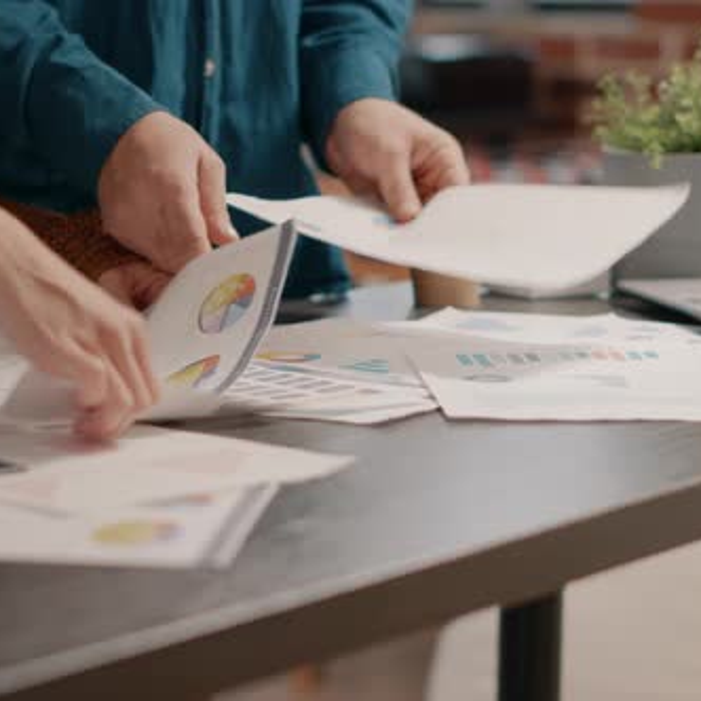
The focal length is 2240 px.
What is the Euclidean distance between the white paper sheet at (490, 229) and the paper with pie chart at (188, 332)? A rough figure will do.
Around 0.3 m.
Depth difference? the white ceramic pot at (699, 218) vs. the paper with pie chart at (188, 332). A rough figure will do.
Around 0.4 m.
From this vantage point, how far off is the white paper sheet at (490, 229)? A rough figure will do.
Around 1.7 m.
Depth to the paper with bar chart at (579, 383), please. A rough figure will do.
Around 1.5 m.
camera distance: the spot at pixel (66, 366) less than the spot at pixel (307, 74)? (Y/N)
Y.
